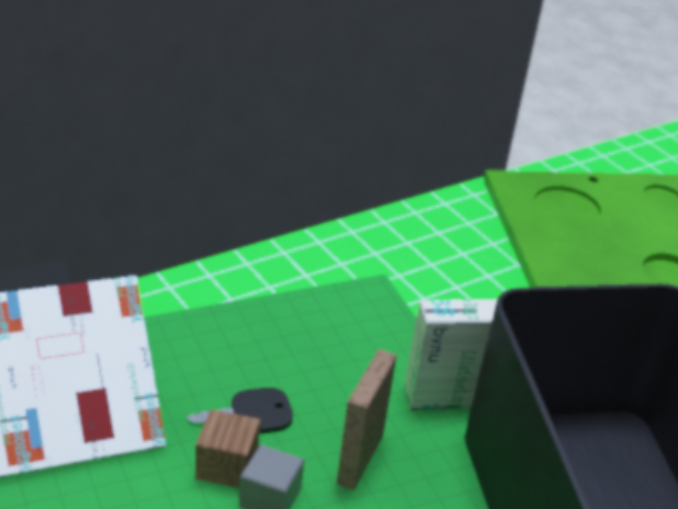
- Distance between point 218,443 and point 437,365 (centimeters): 10.7
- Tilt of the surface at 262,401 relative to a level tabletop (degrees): 0
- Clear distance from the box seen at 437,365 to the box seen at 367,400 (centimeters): 2.3
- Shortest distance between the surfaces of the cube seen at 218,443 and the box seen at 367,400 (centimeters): 3.7
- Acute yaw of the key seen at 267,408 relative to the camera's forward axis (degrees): 70
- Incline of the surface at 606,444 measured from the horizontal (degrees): 0
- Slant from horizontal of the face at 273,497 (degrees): 89
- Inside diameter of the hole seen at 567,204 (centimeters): 4.1
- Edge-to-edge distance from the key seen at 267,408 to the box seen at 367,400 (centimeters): 3.2
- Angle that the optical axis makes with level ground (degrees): 36
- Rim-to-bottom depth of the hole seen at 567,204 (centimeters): 0.3
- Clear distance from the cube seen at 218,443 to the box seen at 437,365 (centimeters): 7.7
